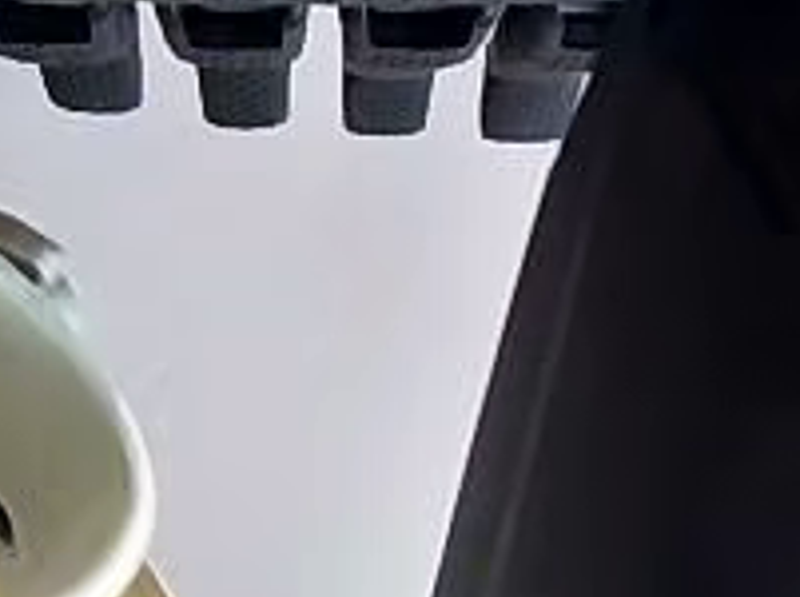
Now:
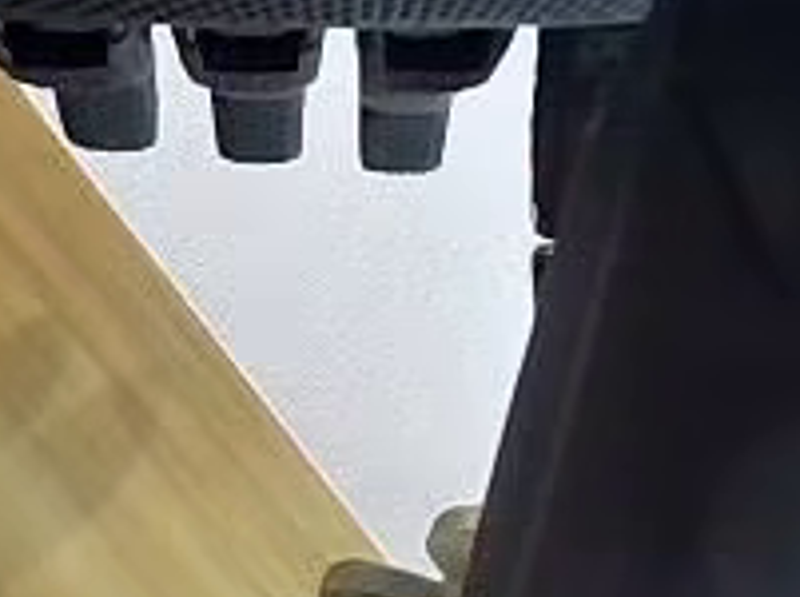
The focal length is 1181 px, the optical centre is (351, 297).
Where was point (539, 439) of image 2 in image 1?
on the gripper
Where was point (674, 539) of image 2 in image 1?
on the gripper
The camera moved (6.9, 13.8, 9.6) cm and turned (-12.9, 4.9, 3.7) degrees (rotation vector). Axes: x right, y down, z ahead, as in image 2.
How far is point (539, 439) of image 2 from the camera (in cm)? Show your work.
Match in image 1: it moves with the camera, so can't triangulate
Depth: about 6.2 cm
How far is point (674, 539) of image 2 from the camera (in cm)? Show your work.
Match in image 1: it moves with the camera, so can't triangulate
Depth: about 5.4 cm
